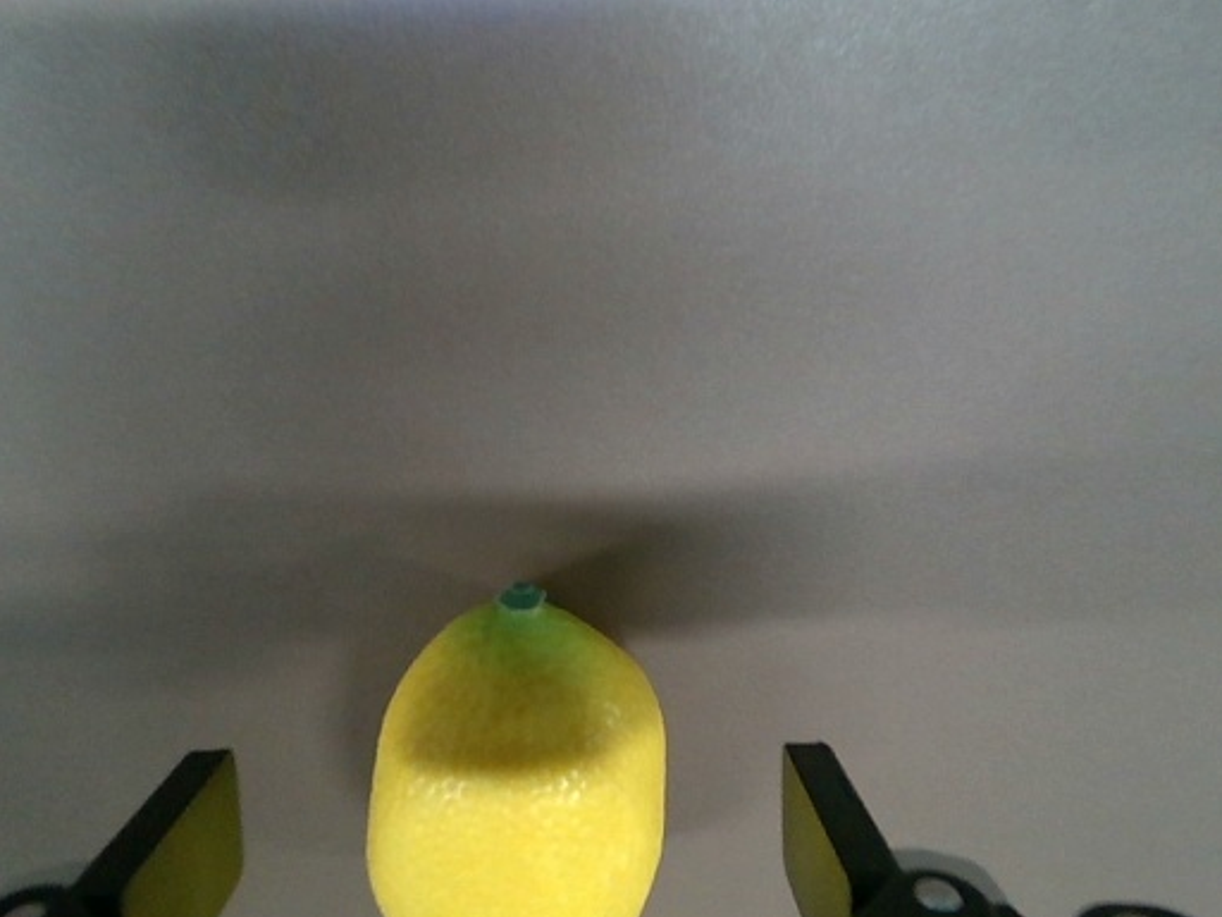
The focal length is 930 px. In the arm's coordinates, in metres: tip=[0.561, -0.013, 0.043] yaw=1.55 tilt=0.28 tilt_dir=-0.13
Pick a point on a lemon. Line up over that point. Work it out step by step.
Lemon: pixel (516, 817)
Where the gripper would land: (513, 758)
Error right in the image ≈ 0.001 m
Error up in the image ≈ -0.007 m
Image right, in the arm's axes = (cos(yaw), sin(yaw)) = (cos(1.55), sin(1.55)) = (0.021, 1.000)
Image up, in the arm's axes = (-sin(yaw), cos(yaw)) = (-1.000, 0.021)
Move = error right × image right + error up × image up = 0.001 × (0.021, 1.000) + (-0.007) × (-1.000, 0.021) = (0.007, 0.001) m
New position = tip + move = (0.561, -0.013) + (0.007, 0.001) = (0.568, -0.012) m
Distance to move = √(0.007² + 0.001²) = 0.007 m
Lined up before moving (within 0.02 m)? 0.007 < 0.02, so yes
